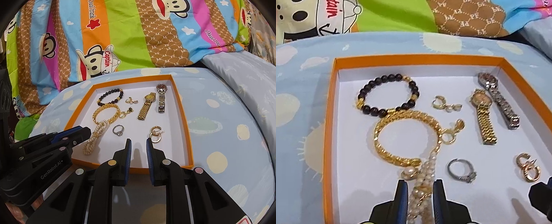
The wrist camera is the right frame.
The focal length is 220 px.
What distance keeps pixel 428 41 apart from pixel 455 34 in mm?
91

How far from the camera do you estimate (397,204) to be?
0.305 ft

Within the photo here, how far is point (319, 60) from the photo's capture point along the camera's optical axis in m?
0.261

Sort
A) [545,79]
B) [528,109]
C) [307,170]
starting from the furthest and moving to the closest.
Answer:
[545,79] → [528,109] → [307,170]

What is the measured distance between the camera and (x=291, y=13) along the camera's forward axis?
0.302m

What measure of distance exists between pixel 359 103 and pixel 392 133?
46 millimetres

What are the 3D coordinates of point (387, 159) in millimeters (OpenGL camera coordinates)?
(-21, -37, -170)

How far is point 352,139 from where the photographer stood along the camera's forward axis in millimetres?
180

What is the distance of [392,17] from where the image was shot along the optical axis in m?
0.377

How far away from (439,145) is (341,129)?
0.086 m

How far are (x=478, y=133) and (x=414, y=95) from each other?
75mm

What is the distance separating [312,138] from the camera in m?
0.178

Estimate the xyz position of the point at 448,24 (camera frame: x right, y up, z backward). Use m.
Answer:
(0.061, 0.160, -0.376)

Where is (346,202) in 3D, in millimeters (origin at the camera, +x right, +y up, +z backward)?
(-48, -63, -140)

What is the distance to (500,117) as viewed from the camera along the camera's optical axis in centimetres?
22.1

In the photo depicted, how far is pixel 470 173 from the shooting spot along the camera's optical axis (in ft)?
0.553

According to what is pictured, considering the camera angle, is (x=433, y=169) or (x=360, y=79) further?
(x=360, y=79)

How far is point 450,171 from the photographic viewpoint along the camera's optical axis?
0.547ft

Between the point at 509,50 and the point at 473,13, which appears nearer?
the point at 509,50

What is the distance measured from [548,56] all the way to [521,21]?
96 mm

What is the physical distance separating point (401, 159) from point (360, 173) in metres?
0.033

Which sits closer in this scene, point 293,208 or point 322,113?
point 293,208

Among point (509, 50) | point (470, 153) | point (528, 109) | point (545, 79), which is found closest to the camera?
point (470, 153)
